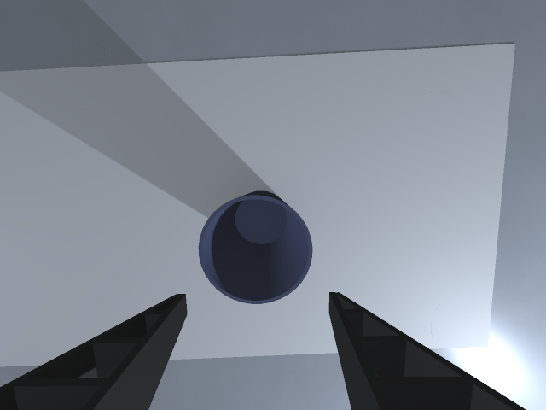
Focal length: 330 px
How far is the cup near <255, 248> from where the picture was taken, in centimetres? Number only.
34.4
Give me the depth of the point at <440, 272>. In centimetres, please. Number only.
36.6
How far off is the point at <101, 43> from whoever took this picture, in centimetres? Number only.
32.1
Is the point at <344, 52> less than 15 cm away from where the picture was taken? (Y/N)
N
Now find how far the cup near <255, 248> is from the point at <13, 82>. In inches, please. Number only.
11.7
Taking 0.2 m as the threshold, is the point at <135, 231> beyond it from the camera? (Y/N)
Y
